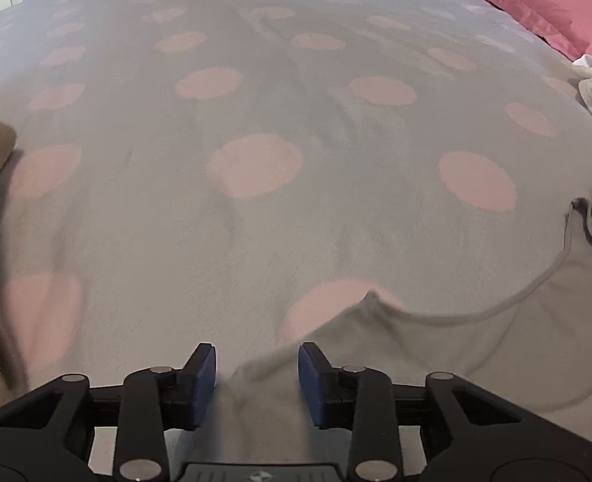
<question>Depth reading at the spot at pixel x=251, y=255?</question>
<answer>239 mm</answer>
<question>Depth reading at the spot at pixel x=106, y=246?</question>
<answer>237 mm</answer>
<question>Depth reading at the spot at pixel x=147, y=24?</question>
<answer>548 mm</answer>
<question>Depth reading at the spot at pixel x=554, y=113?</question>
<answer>427 mm</answer>
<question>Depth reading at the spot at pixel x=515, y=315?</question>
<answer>218 mm</answer>
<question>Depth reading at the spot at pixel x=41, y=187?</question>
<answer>274 mm</answer>
